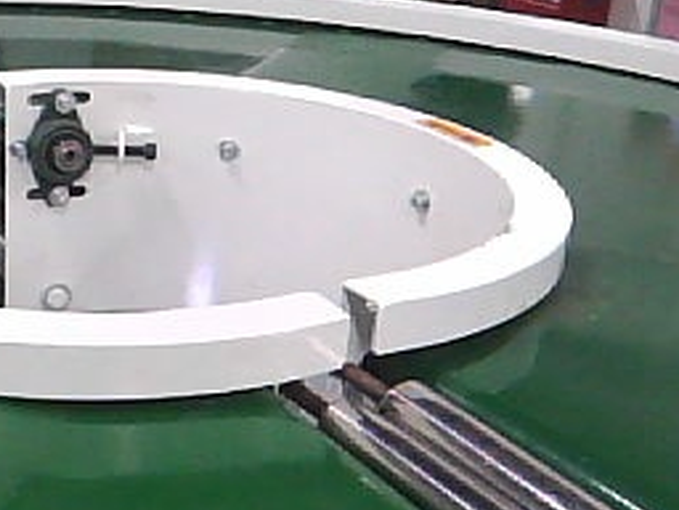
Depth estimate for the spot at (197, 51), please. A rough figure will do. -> 150 cm
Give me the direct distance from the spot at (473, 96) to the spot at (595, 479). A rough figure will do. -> 77 cm
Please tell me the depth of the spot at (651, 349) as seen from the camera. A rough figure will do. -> 82 cm
